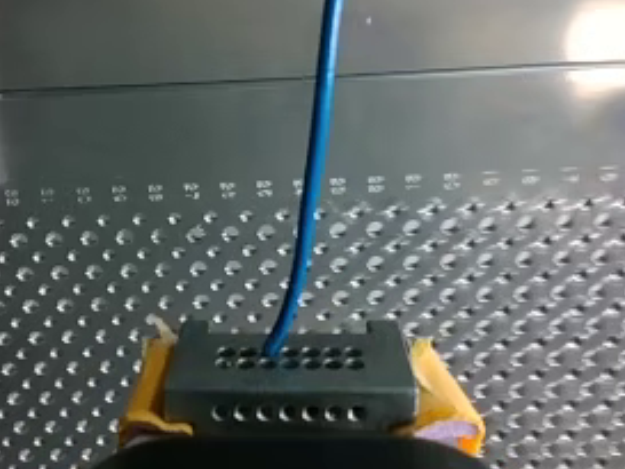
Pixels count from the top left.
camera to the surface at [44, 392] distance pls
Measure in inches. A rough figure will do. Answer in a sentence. The camera is separated from the surface at [44, 392] by 16in.
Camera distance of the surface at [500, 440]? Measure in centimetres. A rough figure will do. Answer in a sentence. From the viewpoint of this photo, the surface at [500, 440] is 41cm away.
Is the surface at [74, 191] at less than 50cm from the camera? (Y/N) Y
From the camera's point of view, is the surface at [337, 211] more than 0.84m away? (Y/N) N
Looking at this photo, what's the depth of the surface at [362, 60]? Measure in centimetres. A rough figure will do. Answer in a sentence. Along the camera's viewing axis, the surface at [362, 60] is 36cm out.
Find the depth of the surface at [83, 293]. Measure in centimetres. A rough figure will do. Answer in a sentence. Along the camera's viewing axis, the surface at [83, 293] is 39cm out.
